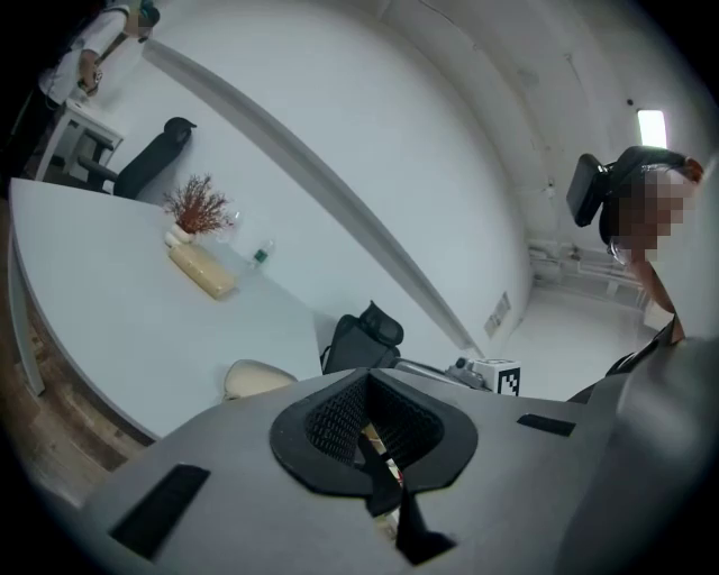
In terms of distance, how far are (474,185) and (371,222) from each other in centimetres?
104.8

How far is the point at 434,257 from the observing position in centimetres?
120.6

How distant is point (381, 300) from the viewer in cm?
129.6

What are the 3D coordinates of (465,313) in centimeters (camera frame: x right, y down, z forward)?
(98.3, 26.4, 149.0)

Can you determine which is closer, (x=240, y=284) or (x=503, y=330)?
(x=240, y=284)

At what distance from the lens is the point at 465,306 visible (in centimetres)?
146.2

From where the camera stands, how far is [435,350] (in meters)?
1.66

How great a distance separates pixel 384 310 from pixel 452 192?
1086mm

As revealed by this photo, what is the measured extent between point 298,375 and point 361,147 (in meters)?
1.19

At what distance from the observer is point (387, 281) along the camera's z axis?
1276mm

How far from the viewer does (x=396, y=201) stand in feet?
3.31

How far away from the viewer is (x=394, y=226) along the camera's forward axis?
1043mm

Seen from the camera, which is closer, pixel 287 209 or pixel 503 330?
pixel 287 209

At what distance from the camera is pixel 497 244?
146.9cm

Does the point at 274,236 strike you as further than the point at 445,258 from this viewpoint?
No

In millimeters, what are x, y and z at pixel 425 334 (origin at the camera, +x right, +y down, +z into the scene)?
(586, 456, 1542)

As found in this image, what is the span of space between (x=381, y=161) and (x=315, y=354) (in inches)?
44.75

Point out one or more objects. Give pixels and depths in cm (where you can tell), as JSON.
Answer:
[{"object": "beige book", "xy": [203, 273]}, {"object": "dried-flower vase", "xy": [200, 210]}, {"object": "case", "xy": [256, 379], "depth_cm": 28.8}]
